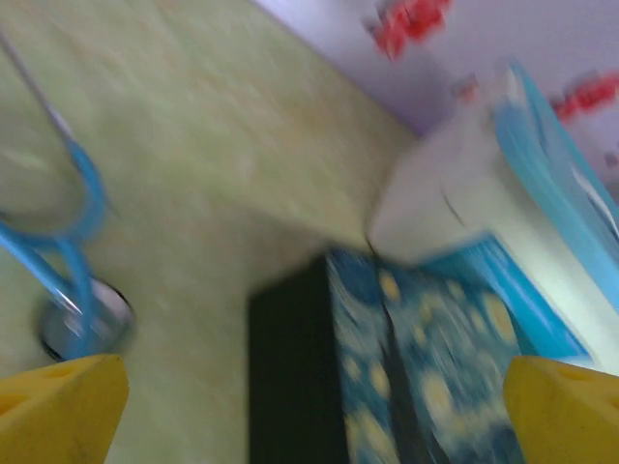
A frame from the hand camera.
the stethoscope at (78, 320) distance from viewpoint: 18.9cm
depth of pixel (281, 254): 31.9cm
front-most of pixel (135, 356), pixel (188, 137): pixel (135, 356)
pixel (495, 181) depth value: 29.4cm
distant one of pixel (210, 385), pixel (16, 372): pixel (210, 385)
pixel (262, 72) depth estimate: 41.1cm
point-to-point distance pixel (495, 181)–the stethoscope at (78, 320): 29.3cm
